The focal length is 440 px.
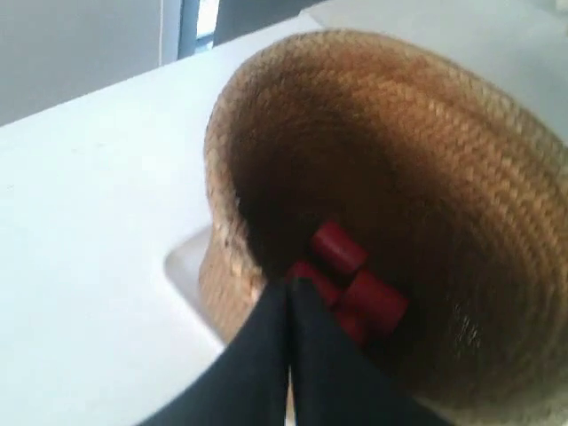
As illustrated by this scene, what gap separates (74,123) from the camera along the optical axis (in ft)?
1.655

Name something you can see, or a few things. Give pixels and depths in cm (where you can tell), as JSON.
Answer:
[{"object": "basket", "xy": [398, 80]}, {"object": "tray", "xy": [185, 267], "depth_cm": 43.3}]

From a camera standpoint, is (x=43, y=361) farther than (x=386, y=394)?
Yes

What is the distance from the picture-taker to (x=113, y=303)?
411 mm

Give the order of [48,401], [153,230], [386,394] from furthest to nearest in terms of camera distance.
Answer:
1. [153,230]
2. [48,401]
3. [386,394]

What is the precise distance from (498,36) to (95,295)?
26.50 inches

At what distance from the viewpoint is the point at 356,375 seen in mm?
72

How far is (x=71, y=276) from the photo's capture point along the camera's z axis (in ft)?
1.365

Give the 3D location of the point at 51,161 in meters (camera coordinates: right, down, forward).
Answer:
(-0.247, -0.034, 0.471)

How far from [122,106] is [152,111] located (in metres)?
0.035

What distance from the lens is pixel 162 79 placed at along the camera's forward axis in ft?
1.900

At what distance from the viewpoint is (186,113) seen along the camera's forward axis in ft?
1.818

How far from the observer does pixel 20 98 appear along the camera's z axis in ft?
2.182

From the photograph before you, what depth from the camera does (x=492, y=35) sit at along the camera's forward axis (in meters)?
0.688

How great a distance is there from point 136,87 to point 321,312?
0.529 metres

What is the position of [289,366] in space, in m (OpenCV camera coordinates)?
(0.002, 0.039, 0.098)

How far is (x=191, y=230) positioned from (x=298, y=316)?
37.8cm

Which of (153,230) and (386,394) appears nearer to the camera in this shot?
(386,394)
